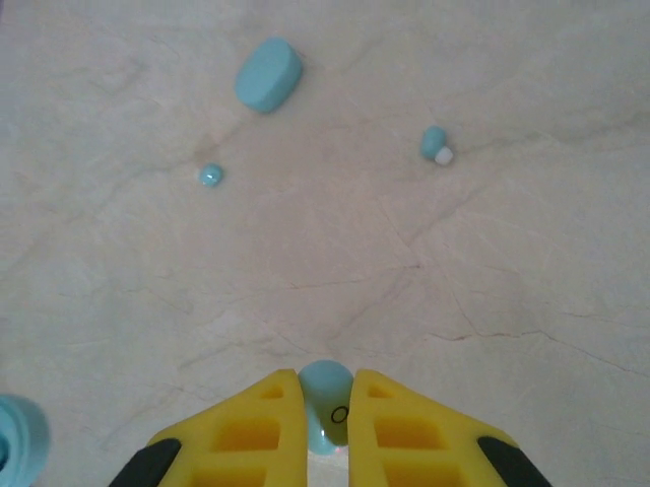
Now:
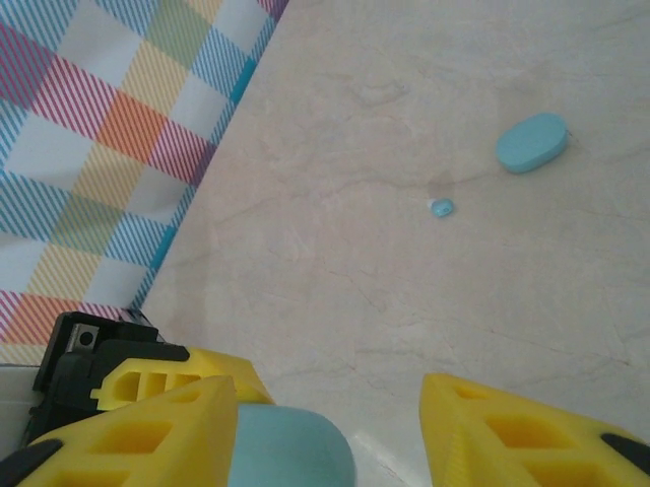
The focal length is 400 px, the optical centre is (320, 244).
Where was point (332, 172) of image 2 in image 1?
[99, 180]
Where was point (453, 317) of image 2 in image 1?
[257, 288]
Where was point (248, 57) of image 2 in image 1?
out of view
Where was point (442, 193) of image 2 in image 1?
[208, 160]
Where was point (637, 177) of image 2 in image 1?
[370, 77]
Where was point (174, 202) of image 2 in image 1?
out of view
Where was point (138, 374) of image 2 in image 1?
out of view
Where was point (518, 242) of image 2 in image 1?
[291, 184]
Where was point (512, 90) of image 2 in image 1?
[241, 30]
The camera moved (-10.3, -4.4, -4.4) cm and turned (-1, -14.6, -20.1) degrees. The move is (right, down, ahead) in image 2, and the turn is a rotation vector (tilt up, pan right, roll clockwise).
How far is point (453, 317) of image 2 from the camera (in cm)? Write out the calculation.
Same point in image 1: (257, 288)
Lens distortion: small
With the camera's turn undone = (257, 288) rotated by (1, 14.6, 20.1) degrees = (348, 274)
Disparity in x = 348 − 453 = -105 px
Pixels from centre = 348 − 320 = 28 px
Depth = (focal length × move right − pixels from centre × move ahead) / disparity = (400 × (-10.3) − 28 × (-4.4)) / (-105) = (-4120 − (-123.2)) / (-105) = -3996.8 / (-105) = 38.1 cm
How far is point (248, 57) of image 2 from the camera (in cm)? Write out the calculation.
Same point in image 1: out of view, so can't triangulate
Depth ≈ 74.0 cm
